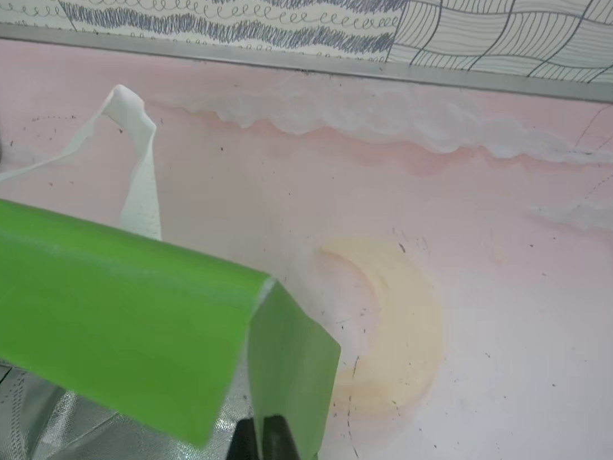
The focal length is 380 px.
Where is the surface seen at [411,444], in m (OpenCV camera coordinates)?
(0.086, 0.168, 0.336)

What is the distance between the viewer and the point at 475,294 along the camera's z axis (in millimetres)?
383

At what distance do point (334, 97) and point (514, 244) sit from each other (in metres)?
0.235

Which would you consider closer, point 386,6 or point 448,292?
point 448,292

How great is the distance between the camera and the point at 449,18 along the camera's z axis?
422 mm

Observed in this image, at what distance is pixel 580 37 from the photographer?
435 mm

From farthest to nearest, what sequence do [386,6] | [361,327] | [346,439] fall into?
[386,6] → [361,327] → [346,439]

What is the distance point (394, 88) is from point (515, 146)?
0.466ft

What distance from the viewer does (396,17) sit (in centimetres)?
42.3

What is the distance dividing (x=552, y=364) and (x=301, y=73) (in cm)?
37.1

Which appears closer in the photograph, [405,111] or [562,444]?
[562,444]

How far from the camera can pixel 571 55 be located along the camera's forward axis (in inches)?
17.96

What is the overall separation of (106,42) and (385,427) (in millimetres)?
519

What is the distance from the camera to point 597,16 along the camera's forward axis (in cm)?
41.2

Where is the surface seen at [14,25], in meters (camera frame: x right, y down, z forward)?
(-0.397, -0.259, 0.456)

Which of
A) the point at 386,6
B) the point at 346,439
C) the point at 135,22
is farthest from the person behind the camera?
the point at 135,22

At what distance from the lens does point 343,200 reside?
40.3cm

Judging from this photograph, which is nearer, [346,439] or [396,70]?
[346,439]

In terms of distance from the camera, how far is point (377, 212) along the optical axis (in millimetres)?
401

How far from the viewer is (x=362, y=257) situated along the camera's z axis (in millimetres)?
385

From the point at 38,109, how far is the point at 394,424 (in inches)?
19.46

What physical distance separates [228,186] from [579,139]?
0.381m

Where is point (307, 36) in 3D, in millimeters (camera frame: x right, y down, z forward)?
(-1, -218, 454)
